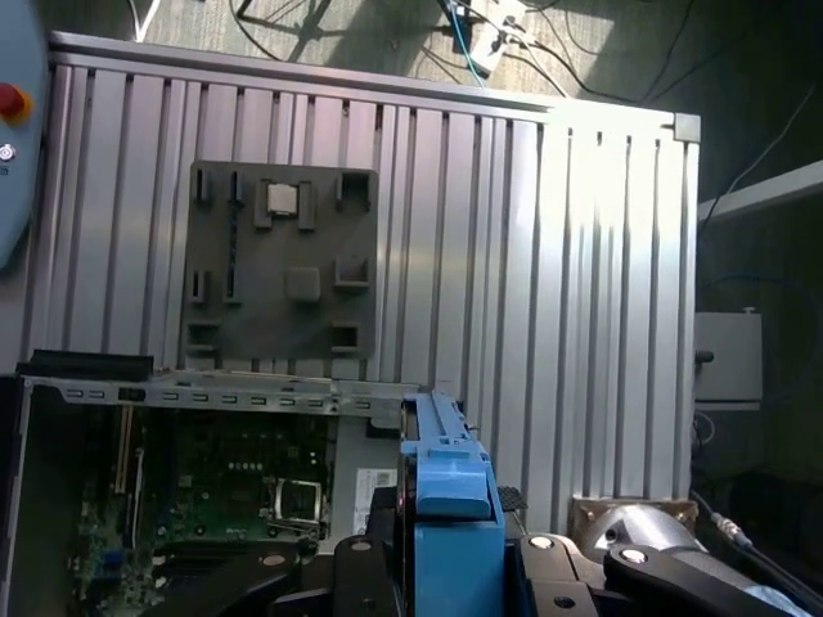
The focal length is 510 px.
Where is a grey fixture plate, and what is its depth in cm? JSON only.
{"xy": [287, 277], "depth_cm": 43.5}
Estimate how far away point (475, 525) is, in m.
0.120
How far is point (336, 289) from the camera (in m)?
0.570
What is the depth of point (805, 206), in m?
1.687
